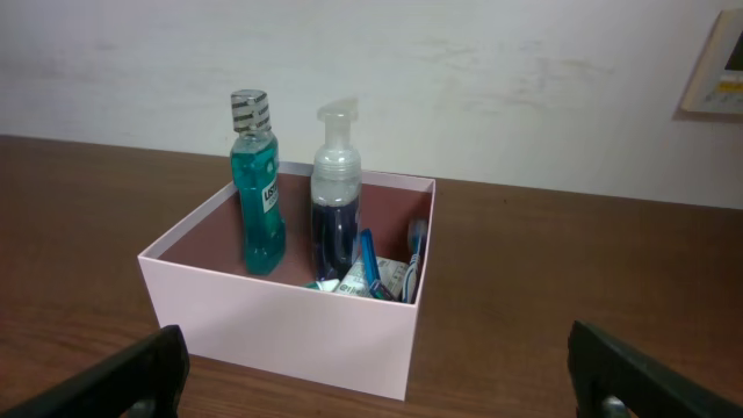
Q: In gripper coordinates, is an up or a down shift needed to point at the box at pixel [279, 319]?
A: down
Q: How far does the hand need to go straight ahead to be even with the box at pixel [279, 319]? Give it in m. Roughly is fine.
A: 0.12
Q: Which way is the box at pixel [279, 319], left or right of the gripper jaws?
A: left
